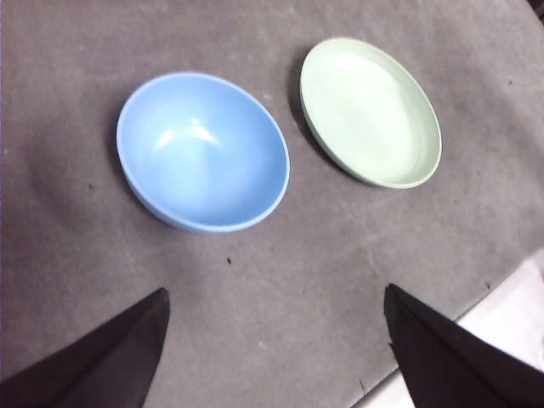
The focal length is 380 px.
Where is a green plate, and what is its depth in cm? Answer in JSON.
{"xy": [370, 110], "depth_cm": 48.6}
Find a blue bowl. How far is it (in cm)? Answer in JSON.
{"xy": [202, 150], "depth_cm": 34.9}
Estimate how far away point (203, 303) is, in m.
0.308
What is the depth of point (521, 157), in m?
0.610
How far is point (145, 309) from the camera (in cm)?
10.4
